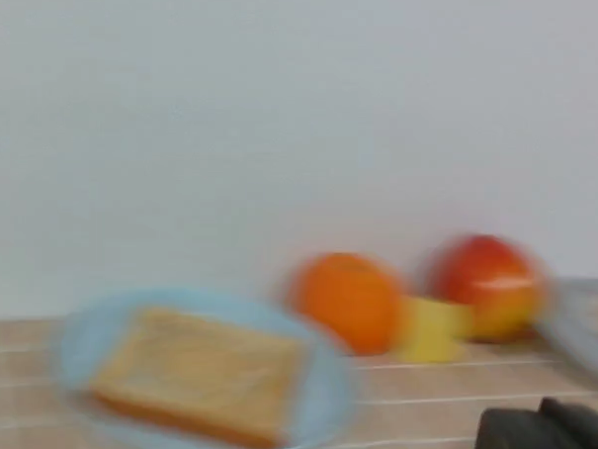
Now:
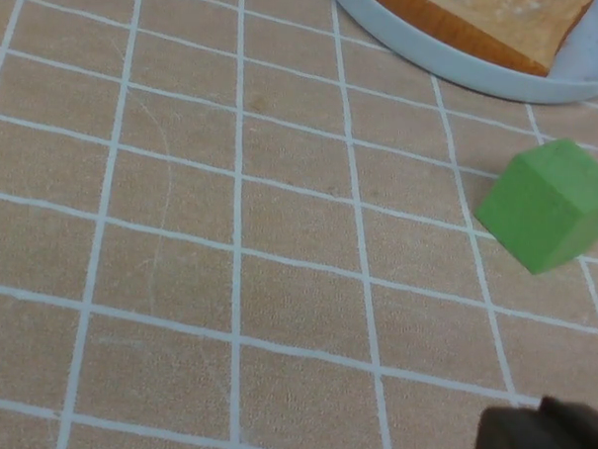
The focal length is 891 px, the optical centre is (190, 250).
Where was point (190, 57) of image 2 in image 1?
out of view
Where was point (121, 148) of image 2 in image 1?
out of view
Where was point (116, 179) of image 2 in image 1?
out of view
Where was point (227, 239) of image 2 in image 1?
out of view
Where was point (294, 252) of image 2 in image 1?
out of view
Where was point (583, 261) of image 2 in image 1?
out of view
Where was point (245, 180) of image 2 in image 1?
out of view
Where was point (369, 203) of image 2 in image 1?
out of view
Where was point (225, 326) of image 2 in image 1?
out of view
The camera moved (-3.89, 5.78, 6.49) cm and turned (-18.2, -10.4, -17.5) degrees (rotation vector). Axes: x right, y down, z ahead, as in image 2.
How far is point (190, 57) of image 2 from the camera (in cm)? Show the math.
Match in image 1: out of view, so can't triangulate
Depth by eye ≈ 40.4 cm
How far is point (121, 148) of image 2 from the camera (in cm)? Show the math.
Match in image 1: out of view, so can't triangulate
Depth by eye ≈ 34.1 cm
